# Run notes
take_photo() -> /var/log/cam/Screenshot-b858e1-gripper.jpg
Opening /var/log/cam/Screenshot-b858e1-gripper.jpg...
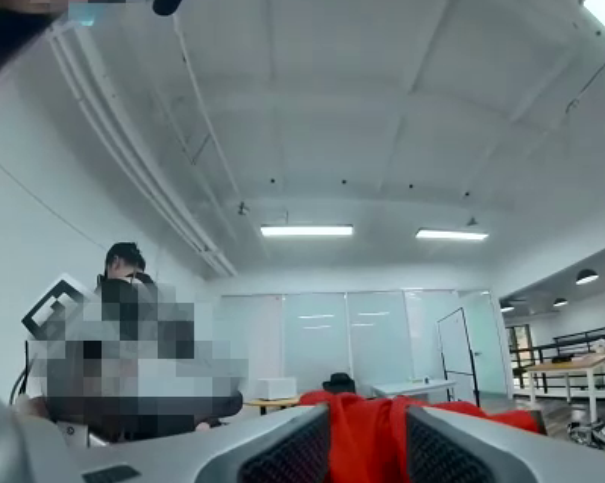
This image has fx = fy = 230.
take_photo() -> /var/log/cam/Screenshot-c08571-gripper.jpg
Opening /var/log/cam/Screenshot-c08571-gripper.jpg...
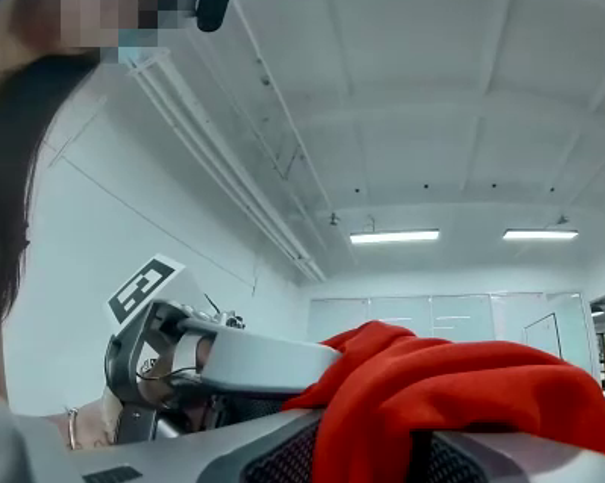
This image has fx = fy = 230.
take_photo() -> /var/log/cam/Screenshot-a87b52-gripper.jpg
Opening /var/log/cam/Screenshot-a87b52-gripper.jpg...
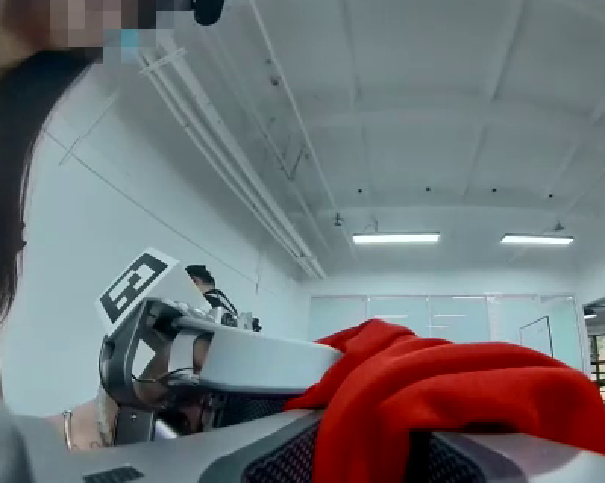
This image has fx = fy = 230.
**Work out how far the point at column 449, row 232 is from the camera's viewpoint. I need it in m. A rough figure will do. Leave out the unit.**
3.8

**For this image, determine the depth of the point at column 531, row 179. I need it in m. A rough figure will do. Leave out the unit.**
2.5

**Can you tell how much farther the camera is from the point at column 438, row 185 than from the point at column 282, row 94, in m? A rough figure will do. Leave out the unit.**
0.6

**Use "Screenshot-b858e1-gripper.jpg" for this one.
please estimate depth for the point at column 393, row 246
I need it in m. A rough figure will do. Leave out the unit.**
4.5

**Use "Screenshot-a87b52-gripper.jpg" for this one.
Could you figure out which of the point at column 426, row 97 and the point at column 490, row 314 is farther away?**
point at column 490, row 314

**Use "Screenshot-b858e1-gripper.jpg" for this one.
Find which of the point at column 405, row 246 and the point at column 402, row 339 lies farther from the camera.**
point at column 405, row 246

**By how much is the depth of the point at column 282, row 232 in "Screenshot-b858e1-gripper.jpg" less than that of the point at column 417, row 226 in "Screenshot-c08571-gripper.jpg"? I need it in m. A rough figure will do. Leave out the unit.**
0.6

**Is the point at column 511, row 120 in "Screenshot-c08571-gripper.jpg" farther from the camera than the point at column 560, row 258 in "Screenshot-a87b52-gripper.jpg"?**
No

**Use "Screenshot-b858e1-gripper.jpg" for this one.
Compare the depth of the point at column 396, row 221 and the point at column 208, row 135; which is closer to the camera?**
point at column 208, row 135

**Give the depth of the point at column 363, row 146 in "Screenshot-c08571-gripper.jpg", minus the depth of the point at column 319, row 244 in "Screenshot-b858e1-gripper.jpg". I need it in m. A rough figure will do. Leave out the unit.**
-1.6

